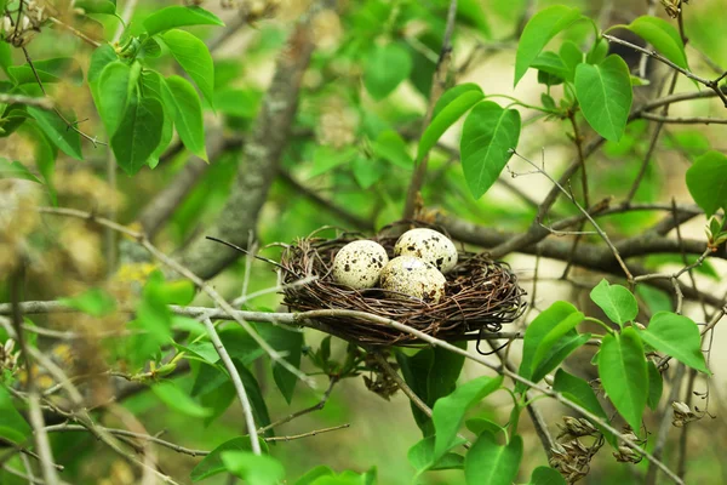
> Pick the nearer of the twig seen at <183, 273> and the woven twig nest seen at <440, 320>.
twig
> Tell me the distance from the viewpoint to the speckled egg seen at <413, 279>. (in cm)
58.6
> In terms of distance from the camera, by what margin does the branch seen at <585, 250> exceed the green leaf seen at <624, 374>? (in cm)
23.2
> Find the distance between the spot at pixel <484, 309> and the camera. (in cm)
53.7
